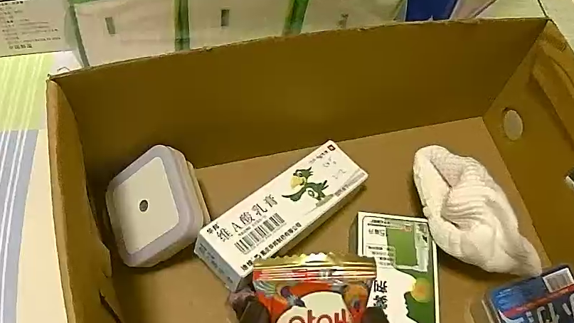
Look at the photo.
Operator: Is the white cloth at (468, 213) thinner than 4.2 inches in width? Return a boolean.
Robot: true
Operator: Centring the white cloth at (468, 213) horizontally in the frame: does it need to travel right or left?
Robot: left
